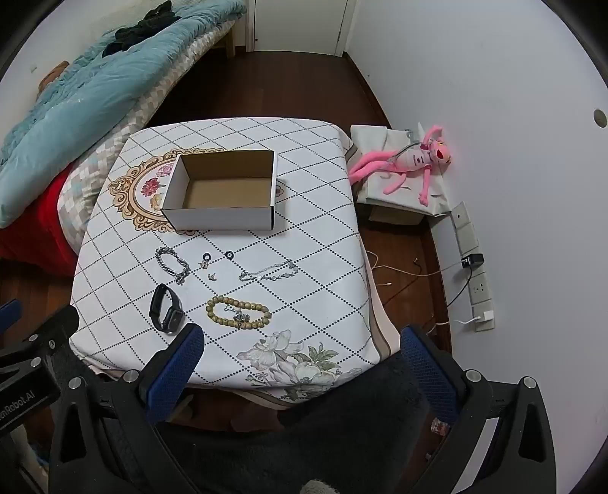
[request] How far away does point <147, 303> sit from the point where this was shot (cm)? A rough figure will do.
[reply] Estimated at 32 centimeters.
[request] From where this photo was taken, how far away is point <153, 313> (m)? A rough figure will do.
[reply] Approximately 0.31 meters.
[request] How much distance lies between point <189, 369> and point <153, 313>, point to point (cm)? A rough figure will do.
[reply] Somewhere around 29 centimeters.
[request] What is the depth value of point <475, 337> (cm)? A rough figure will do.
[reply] 60 centimeters, roughly.
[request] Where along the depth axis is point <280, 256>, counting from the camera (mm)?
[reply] I'd say 377 millimeters.
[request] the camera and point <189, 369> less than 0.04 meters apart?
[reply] no
